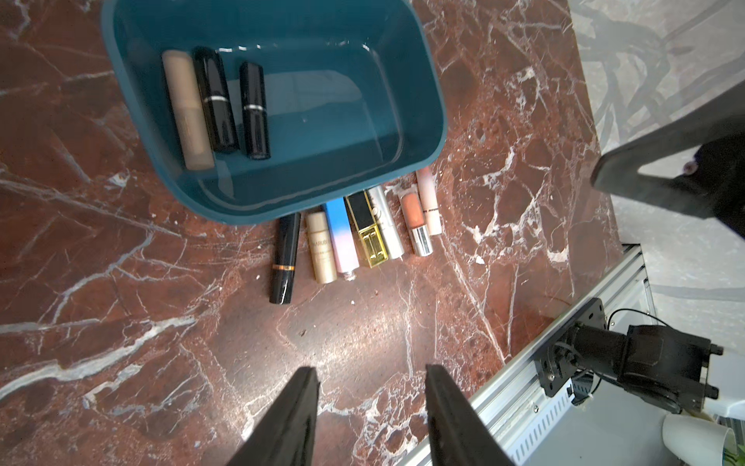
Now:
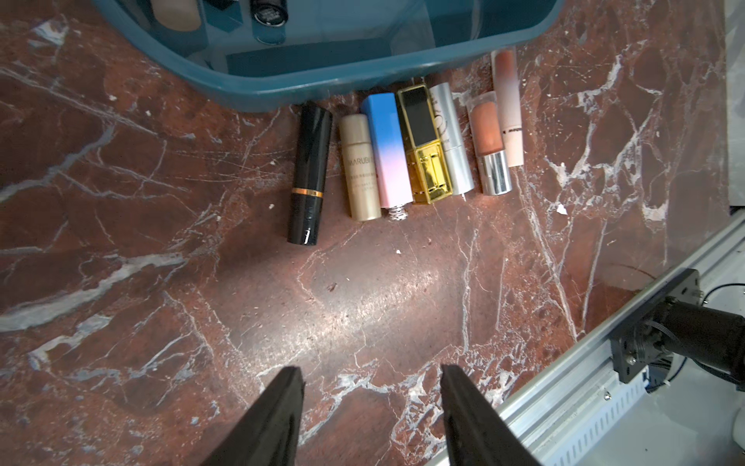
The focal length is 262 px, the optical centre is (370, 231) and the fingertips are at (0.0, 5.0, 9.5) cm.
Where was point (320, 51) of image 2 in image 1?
[293, 171]
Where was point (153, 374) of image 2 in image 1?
[168, 408]
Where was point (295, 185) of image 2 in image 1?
[274, 262]
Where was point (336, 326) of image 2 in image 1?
[306, 363]
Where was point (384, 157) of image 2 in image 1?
[337, 239]
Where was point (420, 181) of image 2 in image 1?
[364, 252]
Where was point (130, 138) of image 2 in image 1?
[163, 240]
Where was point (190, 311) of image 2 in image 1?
[197, 358]
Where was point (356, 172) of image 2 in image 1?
[318, 250]
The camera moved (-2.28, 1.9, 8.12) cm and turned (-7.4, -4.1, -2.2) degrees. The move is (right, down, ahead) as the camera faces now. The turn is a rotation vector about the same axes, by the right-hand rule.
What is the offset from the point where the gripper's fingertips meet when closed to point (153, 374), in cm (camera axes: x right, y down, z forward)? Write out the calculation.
In image 1: (168, 408)
Lens distortion: small
Without the rotation = (168, 408) rotated by (7.4, 4.1, 2.2) degrees = (204, 349)
Disparity in x = 204 − 153 = 51 px
Pixels from centre = 204 − 370 = -166 px
Depth = (focal length × move right − pixels from centre × move ahead) / disparity = (262 × (-2.28) − (-166) × 8.12) / 51 = (-597.36 − (-1347.92)) / 51 = 750.56 / 51 = 14.7 cm
Right of the camera ≈ -12.2 cm
Down from the camera ≈ 7.5 cm
Offset = (right, down, depth) − fingertips = (-12.2, 7.5, 14.7) − (0.0, 5.0, 9.5) = (-12.2, 2.5, 5.2) cm
If I closed now, would that point be between the fingertips? no
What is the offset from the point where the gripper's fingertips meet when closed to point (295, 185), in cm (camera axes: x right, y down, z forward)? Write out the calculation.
In image 1: (274, 262)
Lens distortion: small, but non-square pixels can throw off triangulation
Estimated depth ≈ 15.9 cm
Right of the camera ≈ -4.6 cm
Down from the camera ≈ -2.6 cm
Offset = (right, down, depth) − fingertips = (-4.6, -2.6, 15.9) − (0.0, 5.0, 9.5) = (-4.6, -7.6, 6.4) cm
If I closed now, would that point be between the fingertips? no
